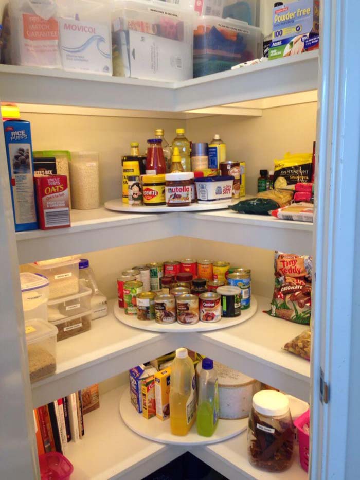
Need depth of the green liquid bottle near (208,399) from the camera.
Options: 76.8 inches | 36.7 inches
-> 76.8 inches
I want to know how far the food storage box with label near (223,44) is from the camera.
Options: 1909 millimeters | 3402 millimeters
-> 1909 millimeters
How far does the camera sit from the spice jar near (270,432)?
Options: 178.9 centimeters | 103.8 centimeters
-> 178.9 centimeters
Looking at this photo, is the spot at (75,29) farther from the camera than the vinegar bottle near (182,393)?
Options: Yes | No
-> No
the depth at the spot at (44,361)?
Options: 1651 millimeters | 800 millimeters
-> 1651 millimeters
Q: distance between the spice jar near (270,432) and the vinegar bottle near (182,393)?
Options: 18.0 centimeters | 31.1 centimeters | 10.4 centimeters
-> 31.1 centimeters
